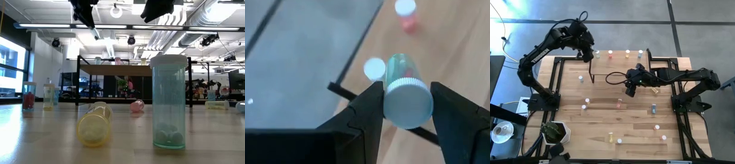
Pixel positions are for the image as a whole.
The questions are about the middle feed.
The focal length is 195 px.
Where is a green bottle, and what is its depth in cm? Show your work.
Location: (405, 90)
Edge pixels: (384, 91), (429, 91)
Size in pixels = 429 − 384 = 45 px
Actual size ≈ 2.1 cm
Distance from the camera = focal length × actual size / size in pixels = 195 × 2.1 / 45 = 9.1 cm
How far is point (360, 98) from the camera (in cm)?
8.1
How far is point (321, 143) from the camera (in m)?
0.034
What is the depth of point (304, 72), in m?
1.442
